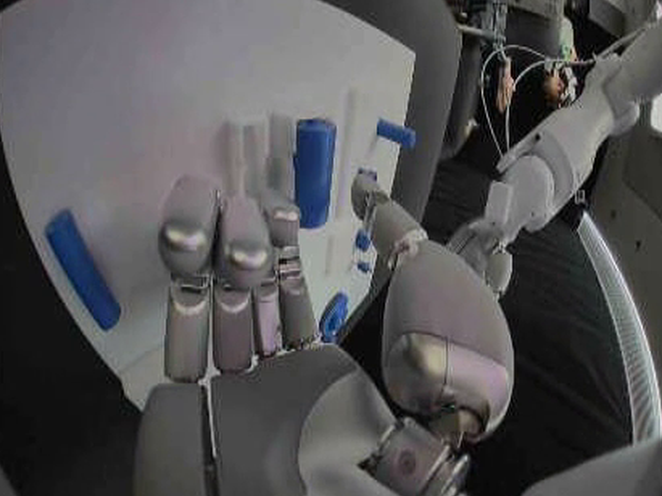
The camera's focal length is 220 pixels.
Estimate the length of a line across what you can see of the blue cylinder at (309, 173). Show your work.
Physical size ≈ 2.5 cm
Opposite edges: (296, 172), (332, 175)
Apparent size = sqrt((332 - 296)^2 + (175 - 172)^2) = 36 px
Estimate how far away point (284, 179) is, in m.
0.16
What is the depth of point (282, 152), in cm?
14.9
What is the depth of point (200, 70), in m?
0.09
